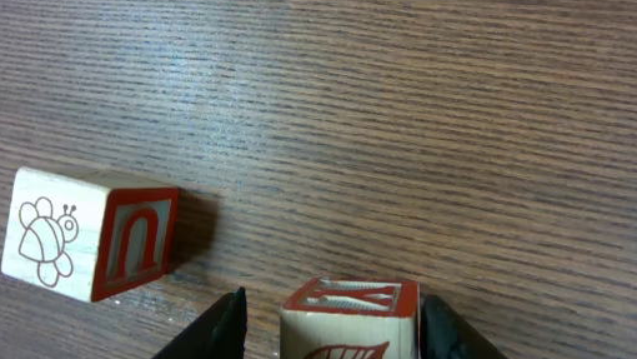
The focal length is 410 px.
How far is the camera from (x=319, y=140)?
118 mm

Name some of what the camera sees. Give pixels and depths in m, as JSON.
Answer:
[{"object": "bee cube", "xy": [91, 252], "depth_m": 0.104}, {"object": "leaf cube", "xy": [350, 335], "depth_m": 0.081}]

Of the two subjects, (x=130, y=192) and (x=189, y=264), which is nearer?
(x=130, y=192)

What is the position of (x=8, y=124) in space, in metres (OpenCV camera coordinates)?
(-0.113, -0.020, 0.150)

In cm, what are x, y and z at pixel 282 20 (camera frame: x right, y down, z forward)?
(-1.1, -4.8, 12.1)

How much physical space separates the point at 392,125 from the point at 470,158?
23mm

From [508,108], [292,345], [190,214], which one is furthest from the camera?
[190,214]

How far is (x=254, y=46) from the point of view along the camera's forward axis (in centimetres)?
12.4

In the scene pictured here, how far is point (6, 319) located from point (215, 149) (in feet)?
0.335

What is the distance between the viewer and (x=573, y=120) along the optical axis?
0.330 feet

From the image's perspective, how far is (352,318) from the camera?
80 millimetres

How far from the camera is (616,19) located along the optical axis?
0.320ft

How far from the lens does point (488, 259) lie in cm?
10.7

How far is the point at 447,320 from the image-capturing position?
7.7cm

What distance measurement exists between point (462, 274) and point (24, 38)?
16.9 cm

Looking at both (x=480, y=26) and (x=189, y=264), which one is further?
(x=189, y=264)

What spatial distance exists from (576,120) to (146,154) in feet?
0.417

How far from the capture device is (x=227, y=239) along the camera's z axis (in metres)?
0.127
